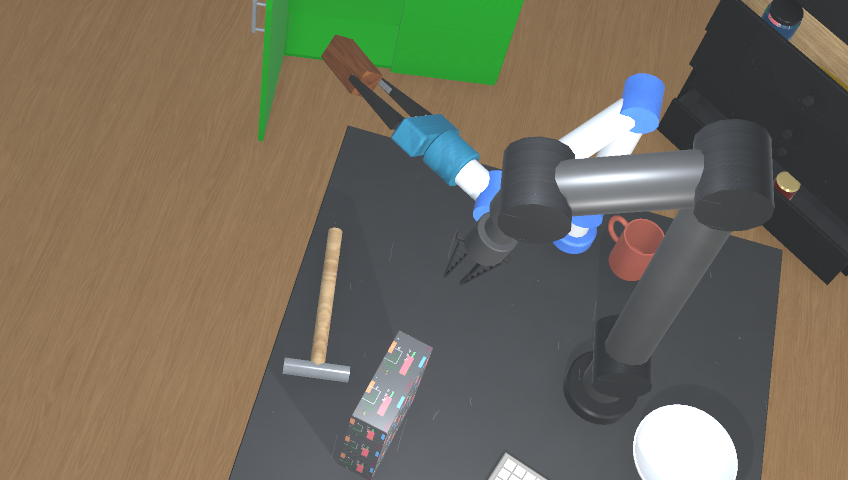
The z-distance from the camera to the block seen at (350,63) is 199 centimetres.
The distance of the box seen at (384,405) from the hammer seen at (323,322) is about 31 centimetres.
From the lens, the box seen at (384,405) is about 180 centimetres away.
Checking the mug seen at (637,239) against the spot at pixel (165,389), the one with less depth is the mug seen at (637,239).
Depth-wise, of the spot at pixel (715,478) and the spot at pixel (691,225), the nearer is the spot at pixel (691,225).
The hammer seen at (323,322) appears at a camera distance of 206 centimetres.
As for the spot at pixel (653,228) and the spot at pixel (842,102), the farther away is the spot at pixel (842,102).
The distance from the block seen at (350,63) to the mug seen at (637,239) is 64 centimetres.
